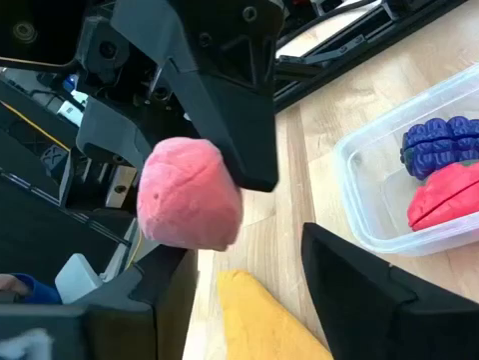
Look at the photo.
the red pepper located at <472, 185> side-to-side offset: 14.8 centimetres to the right.
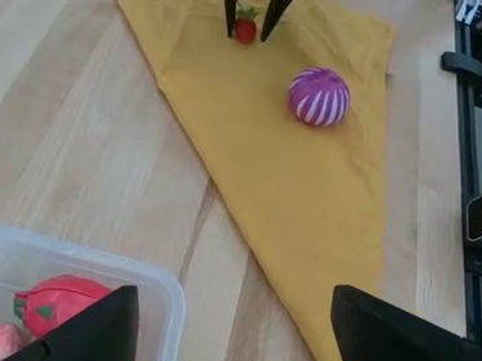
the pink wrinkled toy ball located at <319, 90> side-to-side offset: 9.2 centimetres to the right.
